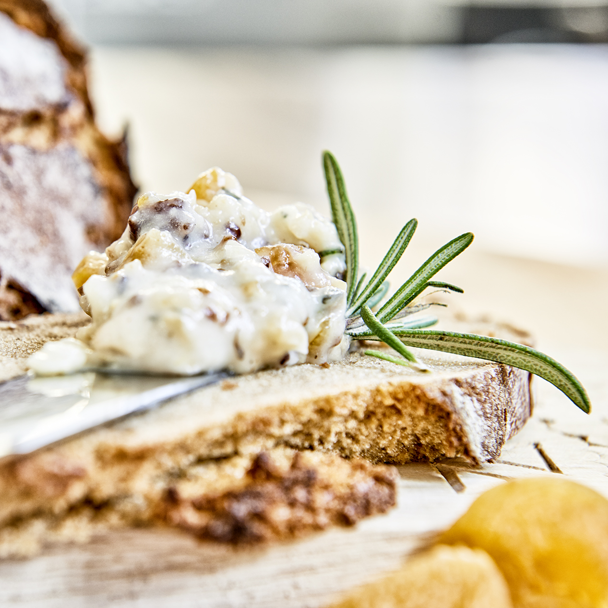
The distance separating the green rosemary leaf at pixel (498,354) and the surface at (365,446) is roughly 2.1 cm.
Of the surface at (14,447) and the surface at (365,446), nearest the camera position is the surface at (14,447).
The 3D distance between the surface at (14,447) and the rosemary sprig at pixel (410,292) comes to 5.9 cm.
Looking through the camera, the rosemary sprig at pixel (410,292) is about 11.1 cm away.
